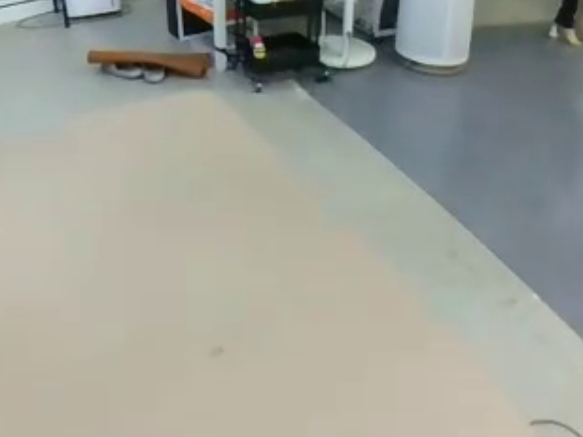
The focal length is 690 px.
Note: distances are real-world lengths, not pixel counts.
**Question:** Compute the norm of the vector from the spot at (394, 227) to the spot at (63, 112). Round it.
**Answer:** That's roughly 1.6 m.

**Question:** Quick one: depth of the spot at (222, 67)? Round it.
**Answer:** Somewhere near 3.4 m.

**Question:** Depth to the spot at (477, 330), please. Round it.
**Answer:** That's 2.0 m.

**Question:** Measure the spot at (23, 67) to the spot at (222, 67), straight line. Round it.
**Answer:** approx 1.1 m

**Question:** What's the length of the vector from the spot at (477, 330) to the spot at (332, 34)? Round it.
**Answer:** roughly 2.1 m

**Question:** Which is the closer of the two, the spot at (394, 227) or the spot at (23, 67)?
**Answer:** I'd say the spot at (394, 227).

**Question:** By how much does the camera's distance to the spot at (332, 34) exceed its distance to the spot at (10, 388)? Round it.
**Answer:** Roughly 3.0 m farther from the camera.

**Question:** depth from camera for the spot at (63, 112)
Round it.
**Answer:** About 3.0 m from the camera.

